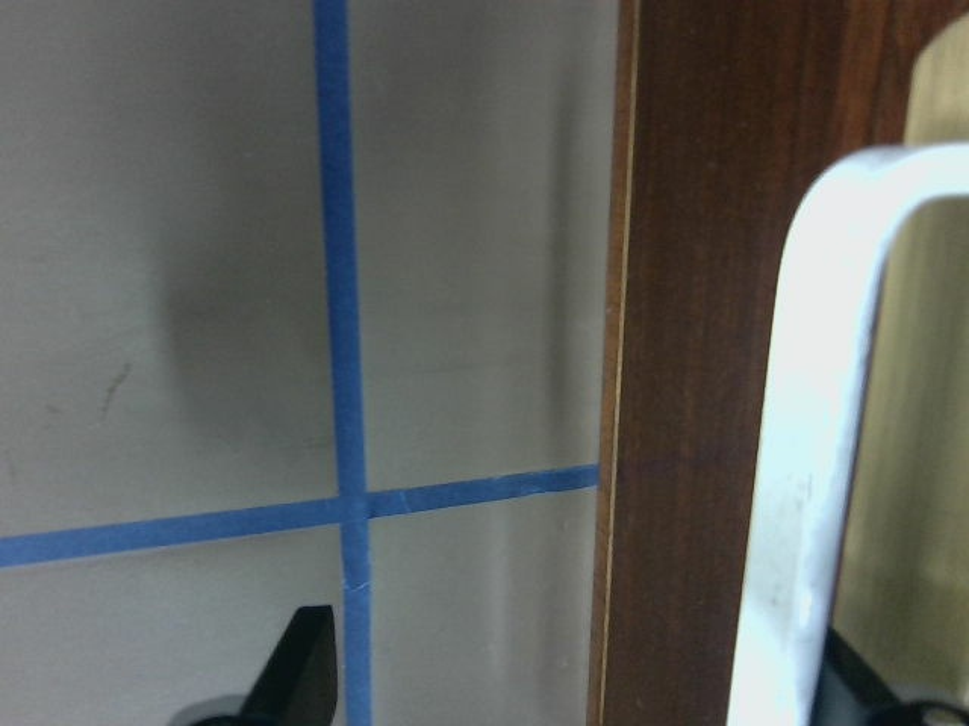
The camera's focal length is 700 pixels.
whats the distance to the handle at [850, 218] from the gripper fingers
104 millimetres

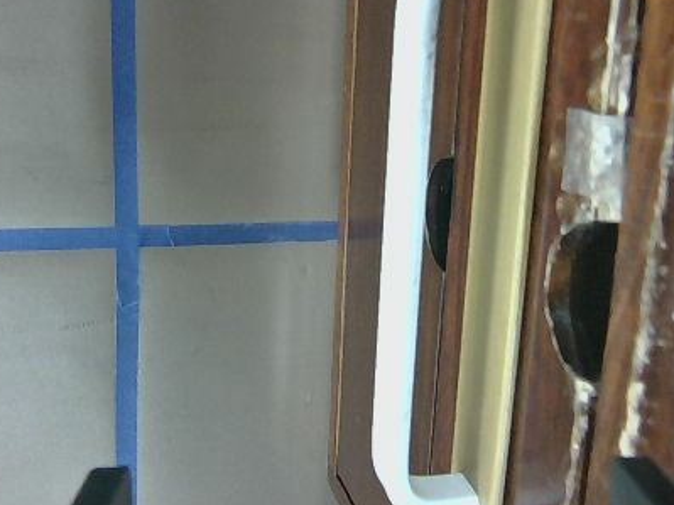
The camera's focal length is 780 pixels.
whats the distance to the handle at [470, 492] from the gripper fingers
89 millimetres

